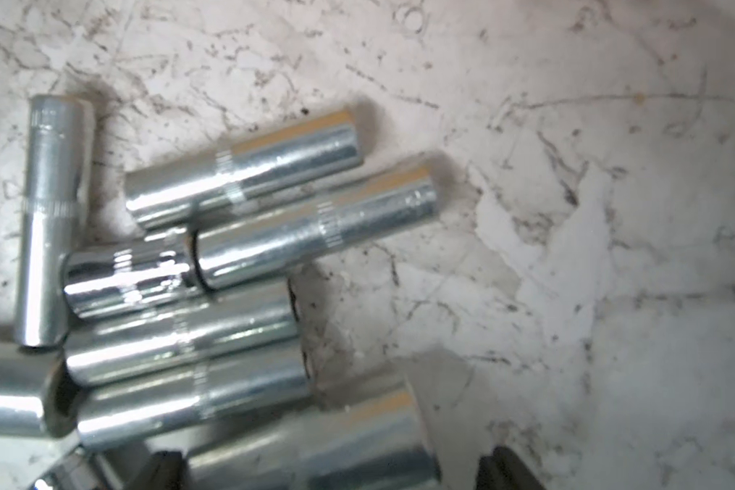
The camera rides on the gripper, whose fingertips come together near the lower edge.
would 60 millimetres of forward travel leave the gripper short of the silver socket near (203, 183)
no
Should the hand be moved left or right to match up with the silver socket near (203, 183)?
left
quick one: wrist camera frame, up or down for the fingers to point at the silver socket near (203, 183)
up
